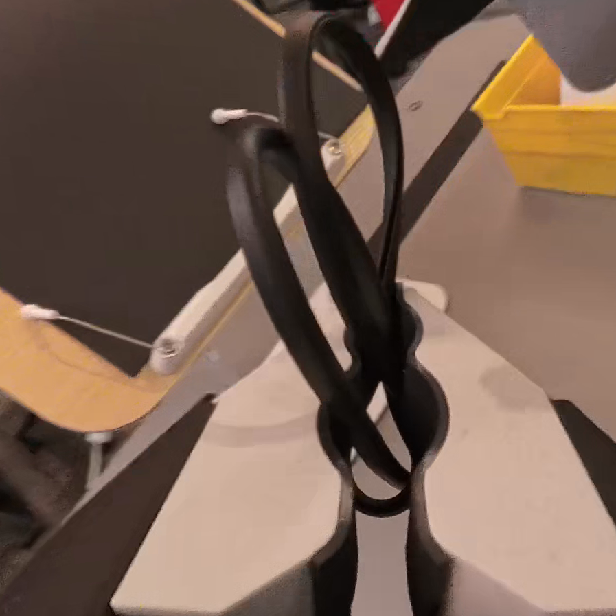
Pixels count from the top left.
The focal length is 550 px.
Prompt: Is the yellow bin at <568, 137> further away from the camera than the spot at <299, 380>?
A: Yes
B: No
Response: A

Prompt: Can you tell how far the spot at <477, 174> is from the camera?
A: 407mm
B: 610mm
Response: B

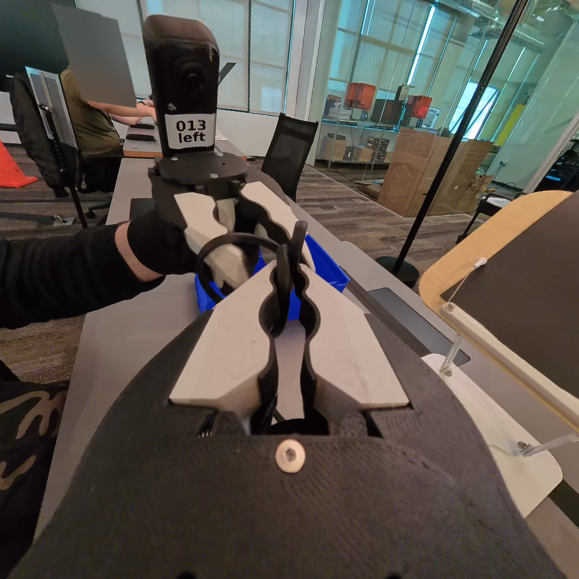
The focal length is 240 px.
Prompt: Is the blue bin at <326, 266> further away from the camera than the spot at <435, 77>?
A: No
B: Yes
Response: A

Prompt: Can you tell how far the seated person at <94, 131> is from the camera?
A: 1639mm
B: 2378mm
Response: A

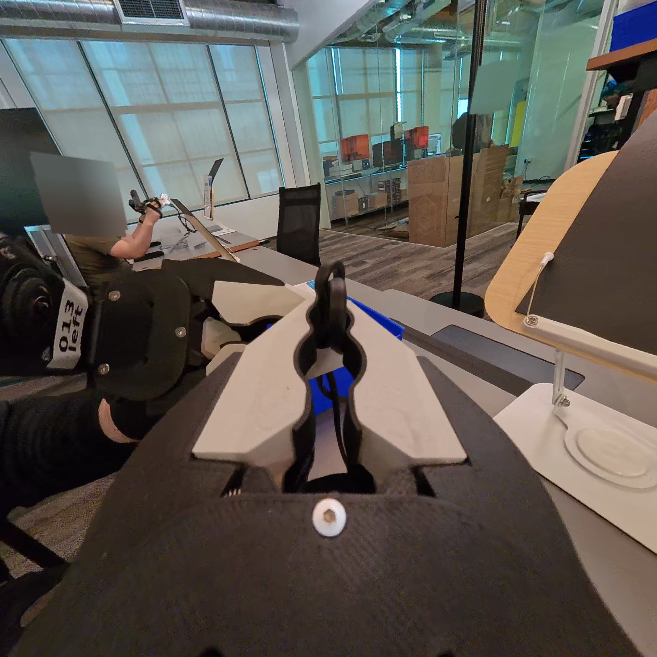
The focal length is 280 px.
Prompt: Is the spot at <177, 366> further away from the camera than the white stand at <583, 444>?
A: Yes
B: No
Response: B

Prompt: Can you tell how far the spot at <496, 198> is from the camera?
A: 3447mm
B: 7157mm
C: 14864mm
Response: A

